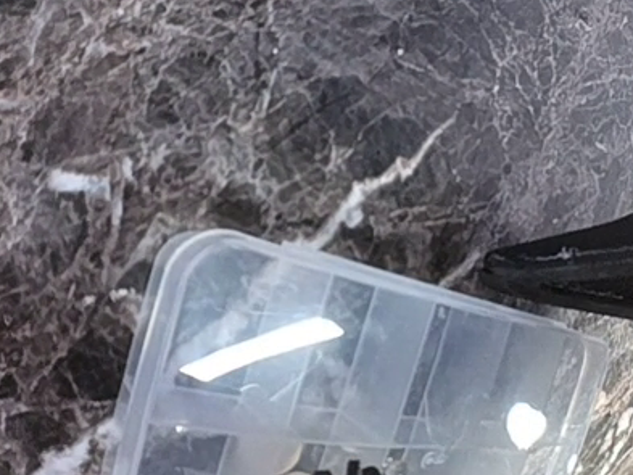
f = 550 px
farther from lens, point (405, 335) or point (624, 20): point (624, 20)
point (632, 392) distance from lens (cm): 19.8
estimated depth of point (255, 384) (cm): 11.2
distance camera to point (290, 23) (cm): 10.6
